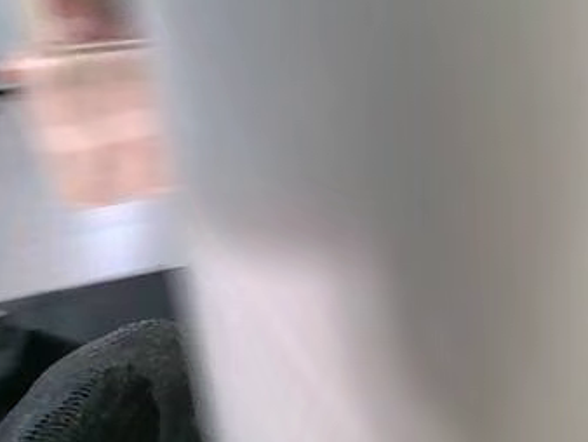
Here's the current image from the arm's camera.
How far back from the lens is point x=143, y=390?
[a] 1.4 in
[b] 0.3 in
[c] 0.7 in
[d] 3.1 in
[d] 3.1 in
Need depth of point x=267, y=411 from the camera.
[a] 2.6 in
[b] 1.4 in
[a] 2.6 in
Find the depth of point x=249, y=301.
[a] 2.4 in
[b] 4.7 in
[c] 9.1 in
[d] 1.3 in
[a] 2.4 in
